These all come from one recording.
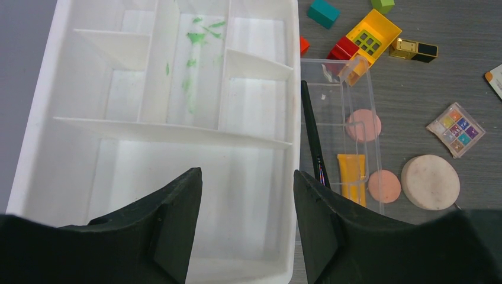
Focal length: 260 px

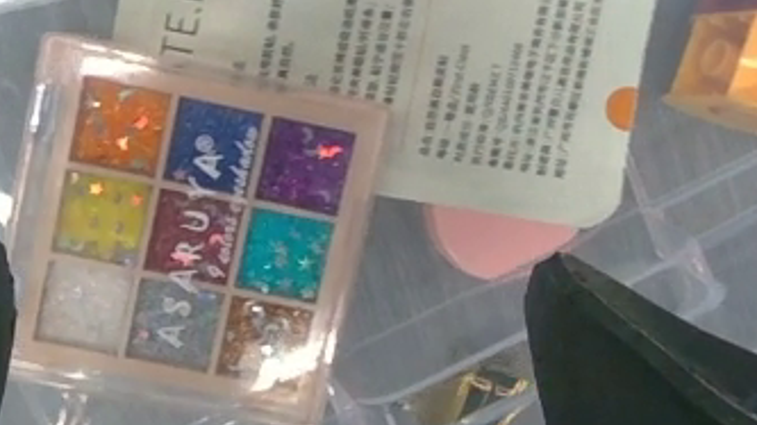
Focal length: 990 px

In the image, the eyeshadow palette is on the left.
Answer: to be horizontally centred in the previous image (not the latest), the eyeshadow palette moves left.
